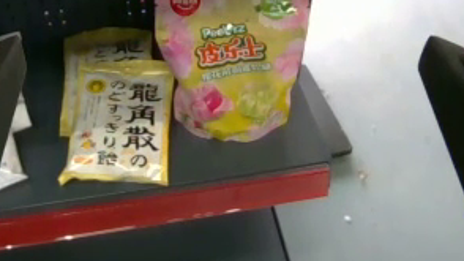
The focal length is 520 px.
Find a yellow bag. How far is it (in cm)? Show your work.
Location: (127, 122)
Edges: (76, 121), (169, 125)
Span in pixels = √((169 − 76)² + (125 − 121)²) = 93 px
Actual span ≈ 12.0 cm
Depth = focal length × actual span ÷ span in pixels = 520 × 12.0 ÷ 93 = 67.1 cm
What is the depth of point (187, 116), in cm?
67.2
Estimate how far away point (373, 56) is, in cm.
148.1
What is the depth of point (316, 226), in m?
1.15
